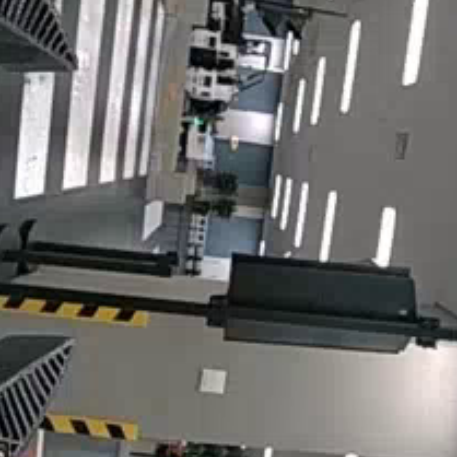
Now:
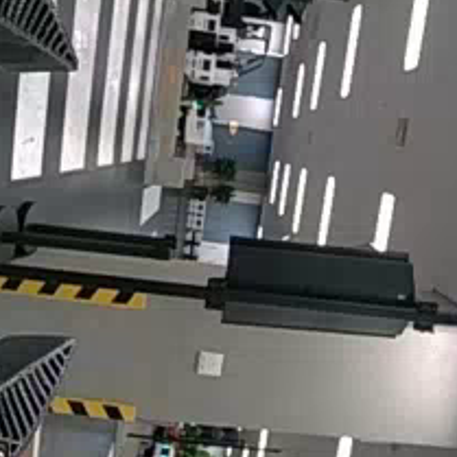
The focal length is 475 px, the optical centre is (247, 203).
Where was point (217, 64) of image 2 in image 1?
[218, 80]
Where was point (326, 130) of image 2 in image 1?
[327, 144]
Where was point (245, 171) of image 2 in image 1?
[247, 186]
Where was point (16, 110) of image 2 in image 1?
[19, 129]
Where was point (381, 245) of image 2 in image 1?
[383, 261]
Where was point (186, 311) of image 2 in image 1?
[188, 329]
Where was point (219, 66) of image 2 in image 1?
[220, 82]
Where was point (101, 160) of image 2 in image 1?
[103, 177]
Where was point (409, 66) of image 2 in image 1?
[408, 81]
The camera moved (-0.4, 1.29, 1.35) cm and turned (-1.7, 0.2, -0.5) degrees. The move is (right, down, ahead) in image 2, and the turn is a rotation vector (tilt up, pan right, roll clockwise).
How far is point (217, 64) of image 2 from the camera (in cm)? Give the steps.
Match in image 1: (218, 80)
Lens distortion: small
With the camera's turn undone = (218, 80) rotated by (1.7, -0.2, 0.5) degrees = (217, 65)
Parallax in y = 65 - 64 = 1 px, too small to triangulate
Estimated depth ~ 1015.0 cm
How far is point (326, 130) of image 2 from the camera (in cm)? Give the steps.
Match in image 1: (327, 144)
Lens distortion: small
With the camera's turn undone = (327, 144) rotated by (1.7, -0.2, 0.5) degrees = (326, 130)
Parallax in x = 326 - 326 = 0 px, too small to triangulate
Estimated depth ~ 770.3 cm
